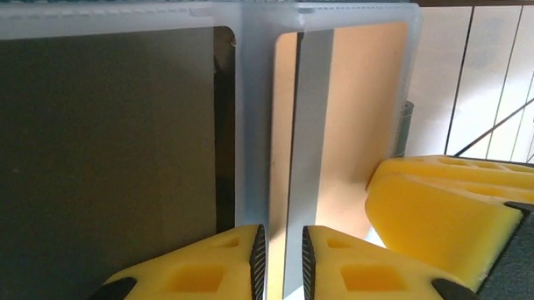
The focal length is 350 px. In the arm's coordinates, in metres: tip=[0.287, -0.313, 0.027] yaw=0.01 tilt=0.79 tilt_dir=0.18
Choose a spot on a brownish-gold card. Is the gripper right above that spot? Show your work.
Brownish-gold card: pixel (359, 120)
Where the gripper would land: (278, 236)
Offset right in the image ≈ 0.033 m
Offset up in the image ≈ 0.026 m
Image right, in the arm's axes = (cos(yaw), sin(yaw)) = (cos(0.01), sin(0.01)) = (1.000, 0.010)
Image up, in the arm's axes = (-sin(yaw), cos(yaw)) = (-0.010, 1.000)
Move = offset right × image right + offset up × image up = 0.033 × (1.000, 0.010) + 0.026 × (-0.010, 1.000) = (0.033, 0.026) m
Target = tip + move = (0.287, -0.313) + (0.033, 0.026) = (0.320, -0.287) m
Length of the move = √(0.033² + 0.026²) = 0.042 m
Lined up (within 0.02 m)? 0.042 ≥ 0.02, so no
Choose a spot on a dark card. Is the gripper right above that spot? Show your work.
Dark card: pixel (106, 165)
Where the gripper would land: (278, 236)
Offset right in the image ≈ -0.039 m
Offset up in the image ≈ 0.035 m
Image right, in the arm's axes = (cos(yaw), sin(yaw)) = (cos(0.01), sin(0.01)) = (1.000, 0.010)
Image up, in the arm's axes = (-sin(yaw), cos(yaw)) = (-0.010, 1.000)
Move = offset right × image right + offset up × image up = -0.039 × (1.000, 0.010) + 0.035 × (-0.010, 1.000) = (-0.039, 0.035) m
Target = tip + move = (0.287, -0.313) + (-0.039, 0.035) = (0.248, -0.278) m
Length of the move = √((-0.039)² + 0.035²) = 0.052 m
Lined up (within 0.02 m)? 0.052 ≥ 0.02, so no
